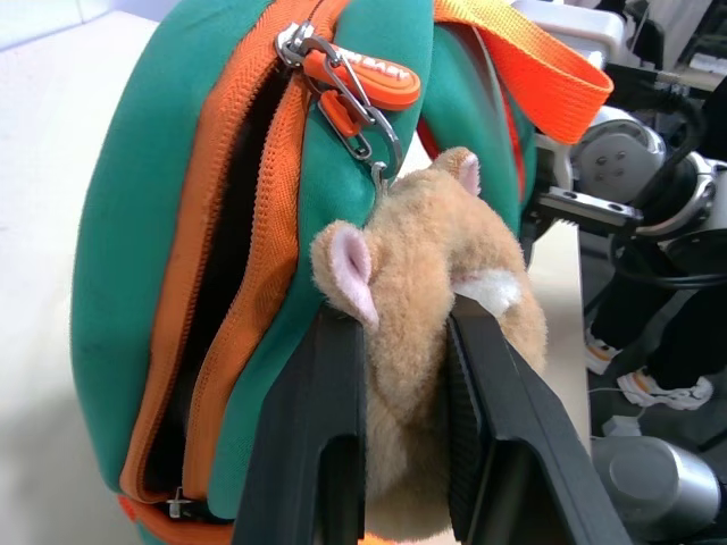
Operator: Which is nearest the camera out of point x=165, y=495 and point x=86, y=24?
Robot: point x=165, y=495
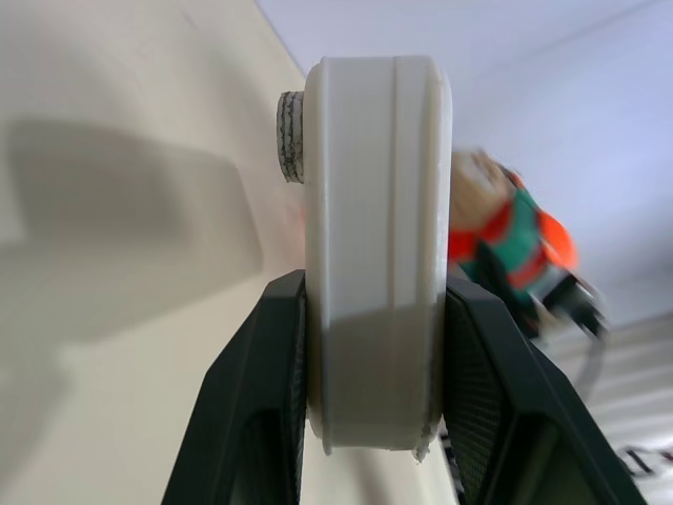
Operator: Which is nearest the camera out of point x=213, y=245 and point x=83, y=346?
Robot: point x=83, y=346
